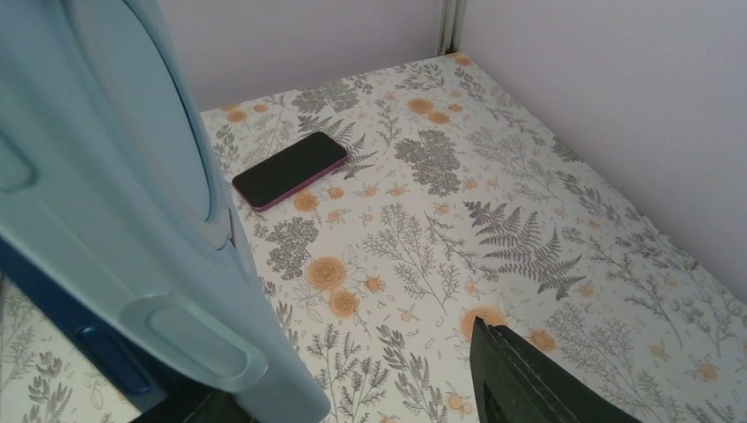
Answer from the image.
> I need the approach-axis distance from the fingertips to the phone.
About 39.1 centimeters.
> Which way should the end effector shift to line up with the phone, left or right?
Left.
> Quick one: fingertip distance to the light blue case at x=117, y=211?
About 7.1 centimeters.
